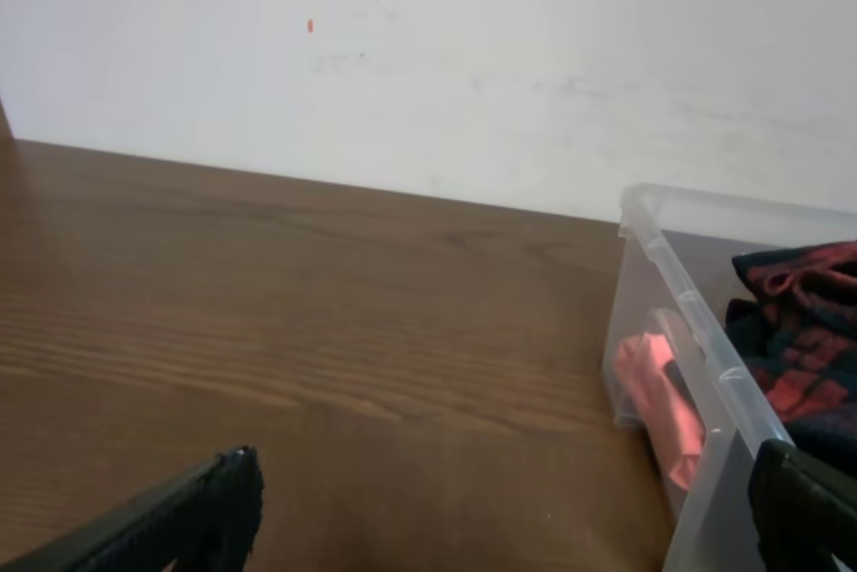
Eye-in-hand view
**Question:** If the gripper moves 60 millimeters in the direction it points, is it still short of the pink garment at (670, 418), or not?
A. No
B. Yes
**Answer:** B.

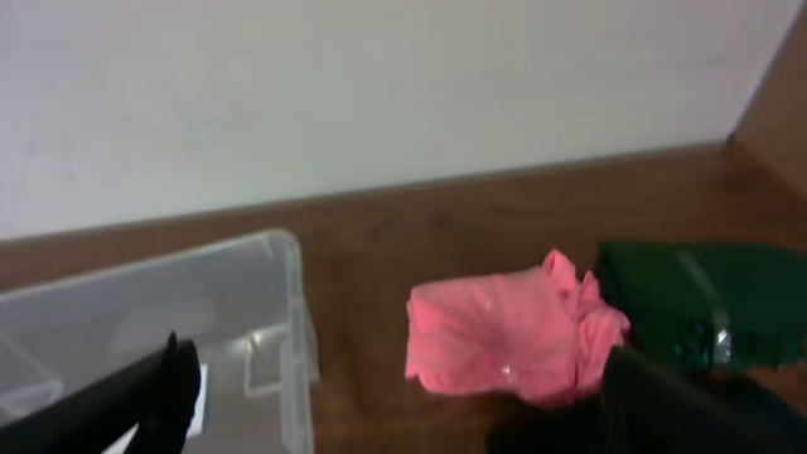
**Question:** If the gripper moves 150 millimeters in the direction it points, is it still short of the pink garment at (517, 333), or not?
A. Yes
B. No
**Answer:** A.

